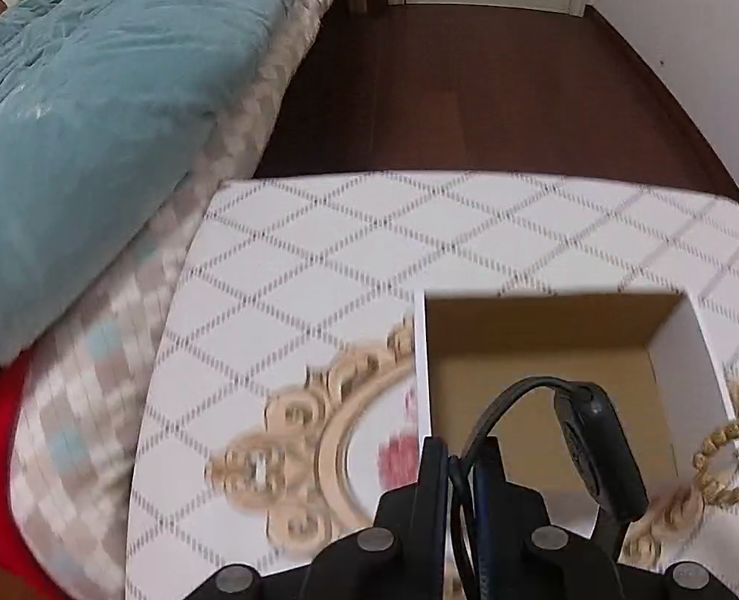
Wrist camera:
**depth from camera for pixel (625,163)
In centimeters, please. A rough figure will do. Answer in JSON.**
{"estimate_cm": 110}

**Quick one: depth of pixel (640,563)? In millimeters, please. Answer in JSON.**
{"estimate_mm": 212}

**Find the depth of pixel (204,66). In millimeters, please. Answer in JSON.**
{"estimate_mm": 392}

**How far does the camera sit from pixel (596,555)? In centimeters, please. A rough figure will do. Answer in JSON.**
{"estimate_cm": 6}

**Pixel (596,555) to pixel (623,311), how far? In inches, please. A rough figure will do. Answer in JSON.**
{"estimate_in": 9}

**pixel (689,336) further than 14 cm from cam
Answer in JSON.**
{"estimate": true}

